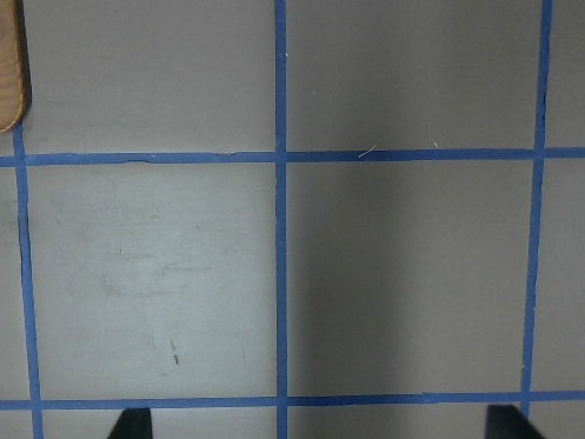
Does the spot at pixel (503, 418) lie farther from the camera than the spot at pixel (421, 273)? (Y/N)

N.

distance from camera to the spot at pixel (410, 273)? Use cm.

I'd say 52.5 centimetres.

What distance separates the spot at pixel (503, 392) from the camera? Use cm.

About 54.4 centimetres from the camera.

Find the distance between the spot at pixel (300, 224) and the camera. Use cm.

I'd say 51.4 centimetres.

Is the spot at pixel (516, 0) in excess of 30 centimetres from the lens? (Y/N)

Y.

